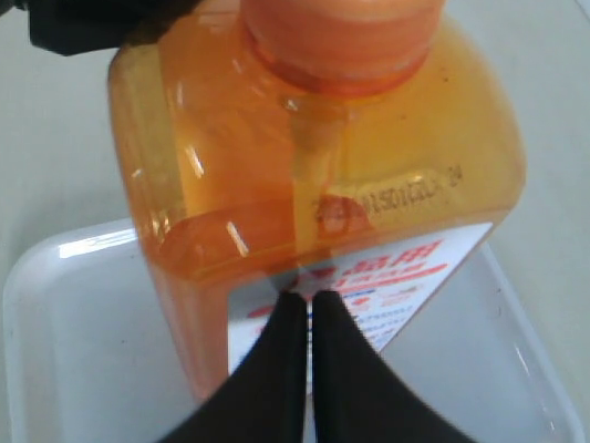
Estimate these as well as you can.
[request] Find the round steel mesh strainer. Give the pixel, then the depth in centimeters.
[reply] I can't find the round steel mesh strainer in this picture.
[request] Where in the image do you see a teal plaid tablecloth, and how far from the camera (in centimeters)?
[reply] The camera can't see the teal plaid tablecloth from here.
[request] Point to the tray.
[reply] 60,361
